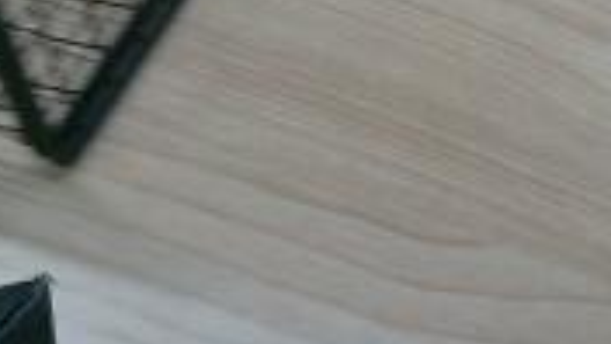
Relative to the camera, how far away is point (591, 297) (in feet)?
0.436

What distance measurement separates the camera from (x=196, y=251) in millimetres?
137

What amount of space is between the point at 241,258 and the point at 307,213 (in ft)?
0.051

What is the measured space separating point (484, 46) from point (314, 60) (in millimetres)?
38

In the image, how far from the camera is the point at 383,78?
162 millimetres

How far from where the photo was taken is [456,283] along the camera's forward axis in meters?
0.134

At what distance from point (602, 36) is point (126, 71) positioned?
0.104 meters

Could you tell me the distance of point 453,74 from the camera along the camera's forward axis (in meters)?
0.164

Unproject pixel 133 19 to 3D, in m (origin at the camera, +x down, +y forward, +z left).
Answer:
(-0.032, 0.167, 0.036)

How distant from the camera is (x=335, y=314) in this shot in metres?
0.130

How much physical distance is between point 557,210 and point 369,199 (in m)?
0.036

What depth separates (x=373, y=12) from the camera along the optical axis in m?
0.174

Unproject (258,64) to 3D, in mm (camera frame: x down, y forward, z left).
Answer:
(-22, 164, 10)

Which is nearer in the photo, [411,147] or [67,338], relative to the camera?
[67,338]

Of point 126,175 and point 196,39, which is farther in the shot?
point 196,39

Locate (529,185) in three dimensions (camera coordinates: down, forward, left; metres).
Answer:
(0.003, 0.147, -0.044)

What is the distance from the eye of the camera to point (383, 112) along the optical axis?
0.157m

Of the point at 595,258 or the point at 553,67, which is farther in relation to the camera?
the point at 553,67

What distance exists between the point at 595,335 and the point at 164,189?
0.272 feet

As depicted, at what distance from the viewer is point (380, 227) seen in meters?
0.141

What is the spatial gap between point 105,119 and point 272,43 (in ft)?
0.129
